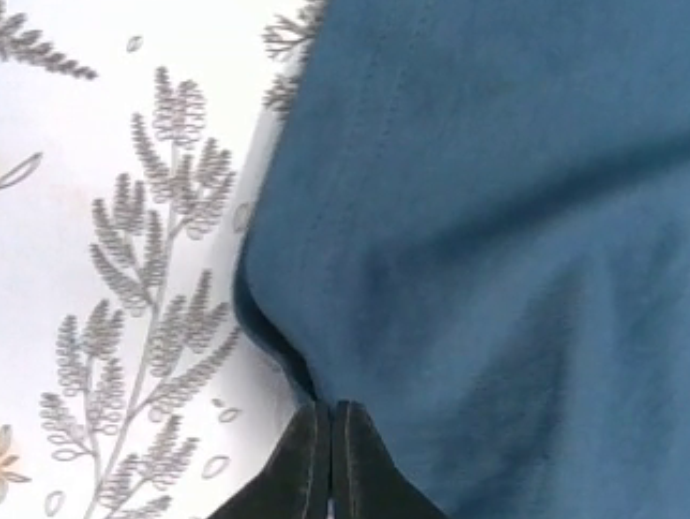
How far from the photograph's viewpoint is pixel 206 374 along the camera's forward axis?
0.183 metres

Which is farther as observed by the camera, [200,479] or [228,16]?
[200,479]

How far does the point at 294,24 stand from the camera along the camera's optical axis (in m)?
0.167

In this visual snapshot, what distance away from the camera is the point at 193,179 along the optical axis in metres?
0.172

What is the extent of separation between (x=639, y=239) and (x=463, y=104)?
4.9 cm

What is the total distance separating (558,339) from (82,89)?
112mm

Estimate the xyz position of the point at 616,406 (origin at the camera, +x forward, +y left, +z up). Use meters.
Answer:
(0.192, -0.062, -0.034)

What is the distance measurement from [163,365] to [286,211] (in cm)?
4.3

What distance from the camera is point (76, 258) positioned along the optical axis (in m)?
0.173

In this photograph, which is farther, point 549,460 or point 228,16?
point 549,460

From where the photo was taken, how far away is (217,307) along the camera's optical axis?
0.588 ft

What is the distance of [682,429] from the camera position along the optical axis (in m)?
0.198

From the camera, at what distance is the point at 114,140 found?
6.62 inches

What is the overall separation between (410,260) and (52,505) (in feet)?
0.319

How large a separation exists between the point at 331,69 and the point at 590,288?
0.239ft

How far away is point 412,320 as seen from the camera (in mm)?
182

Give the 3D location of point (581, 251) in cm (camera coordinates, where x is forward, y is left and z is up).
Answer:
(18.2, -5.1, 0.1)

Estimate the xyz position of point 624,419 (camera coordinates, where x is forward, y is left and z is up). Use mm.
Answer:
(193, -65, -37)

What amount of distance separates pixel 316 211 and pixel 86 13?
0.058 metres

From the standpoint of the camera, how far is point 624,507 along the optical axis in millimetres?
198
